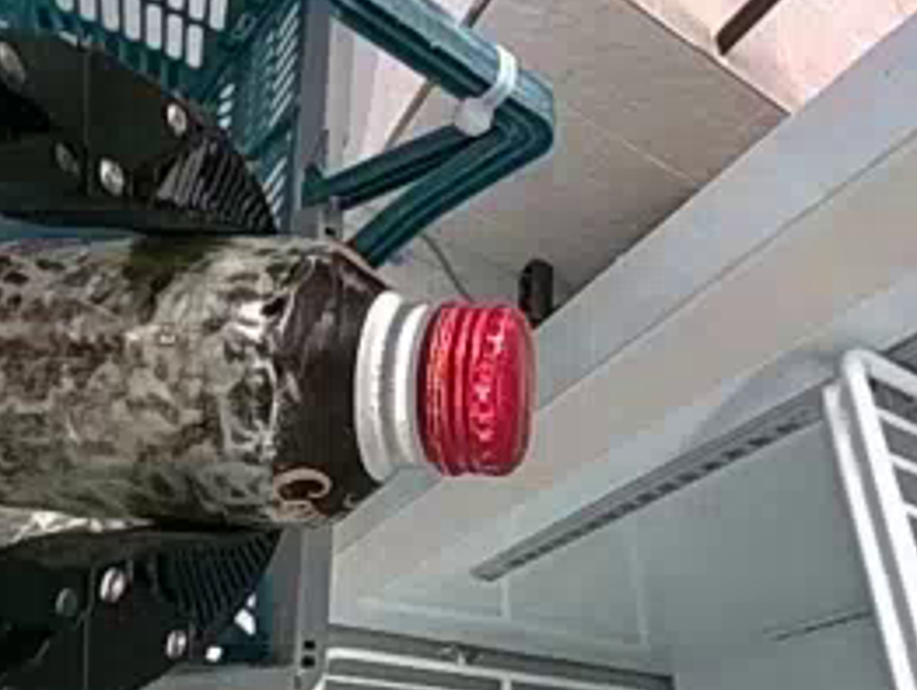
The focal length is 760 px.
> If the column index for the cap at (477, 369) were accidentally copied from the dark bottle at (197, 380), would it be too large or too small, with columns numbered left to right?
Too small.
> If a slot were cut just big enough for the dark bottle at (197, 380) to pass through lying flat, could the cap at (477, 369) also pass through it?
Yes.
> Suppose the dark bottle at (197, 380) gets bumped rightward in the photo. Does that move it toward the centre?
Yes.
